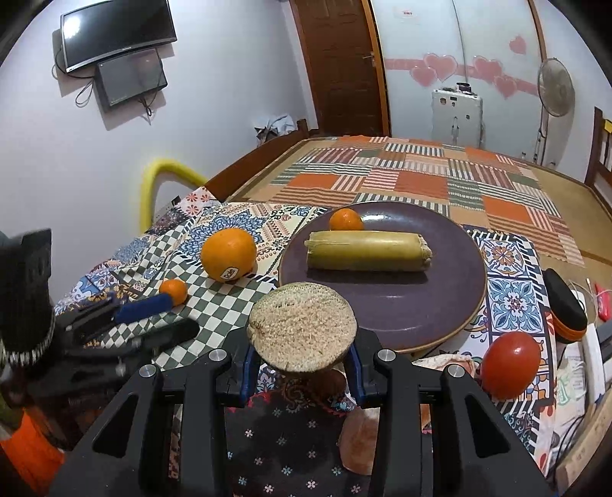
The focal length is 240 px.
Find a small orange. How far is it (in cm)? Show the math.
Location: (345, 220)
Edges: (329, 219), (360, 219)
Size in the image = 360 - 329 = 31 px
True size: about 3.2 cm
Depth = focal length * true size / size in the image = 240 * 3.2 / 31 = 24.8 cm
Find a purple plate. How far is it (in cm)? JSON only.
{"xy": [440, 306], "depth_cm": 16.2}
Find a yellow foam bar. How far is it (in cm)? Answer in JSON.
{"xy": [148, 190], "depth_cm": 107.6}
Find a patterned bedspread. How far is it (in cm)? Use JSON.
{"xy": [421, 176], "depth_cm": 73.3}
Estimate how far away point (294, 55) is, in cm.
201.4
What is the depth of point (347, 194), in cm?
72.5
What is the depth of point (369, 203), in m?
0.278
